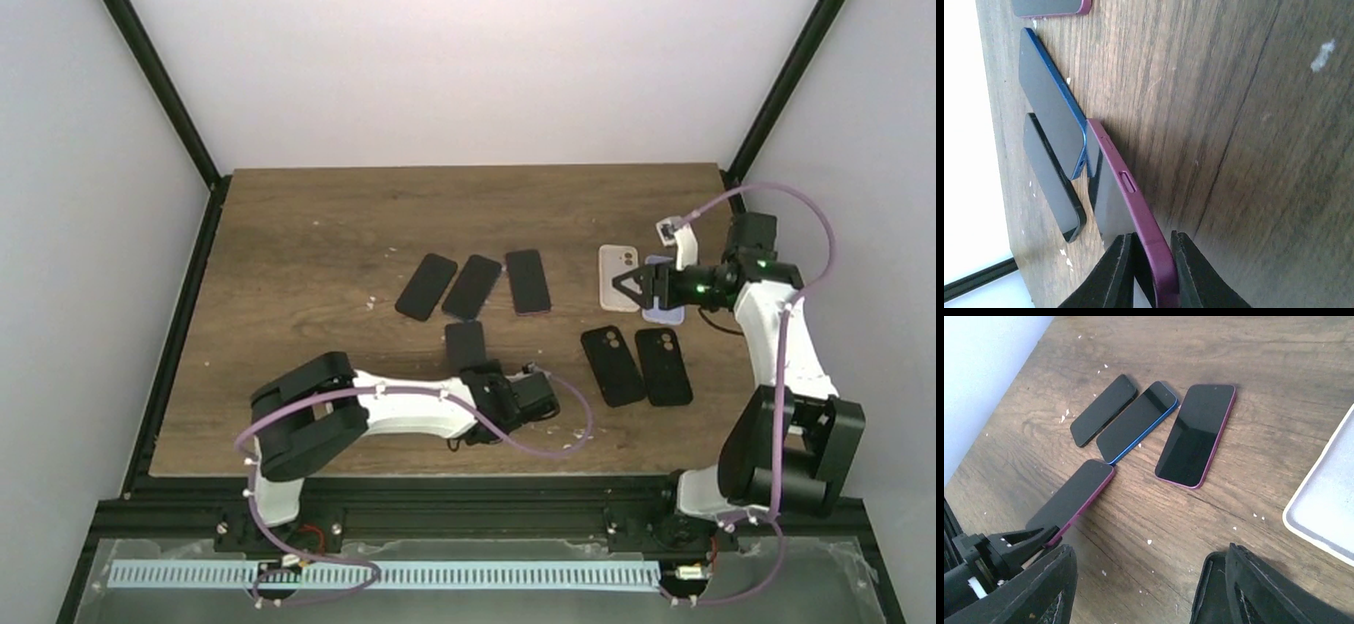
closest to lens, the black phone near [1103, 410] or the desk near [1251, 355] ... desk
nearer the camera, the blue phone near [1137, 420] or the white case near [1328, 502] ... white case
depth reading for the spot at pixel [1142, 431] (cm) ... 38
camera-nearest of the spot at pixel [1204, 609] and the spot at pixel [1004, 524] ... spot at pixel [1204, 609]
